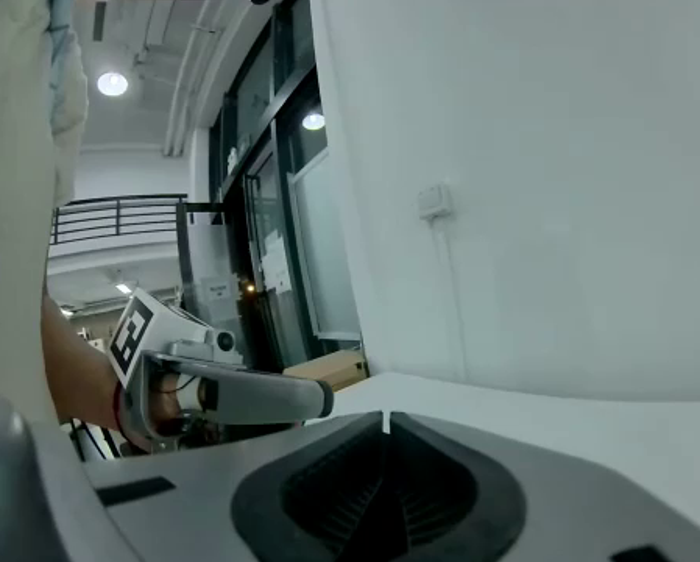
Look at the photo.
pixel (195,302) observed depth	290.0 centimeters
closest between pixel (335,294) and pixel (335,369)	pixel (335,369)
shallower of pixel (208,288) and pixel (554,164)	pixel (554,164)
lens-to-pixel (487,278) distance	52.4 centimeters
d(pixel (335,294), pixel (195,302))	232.8 centimeters
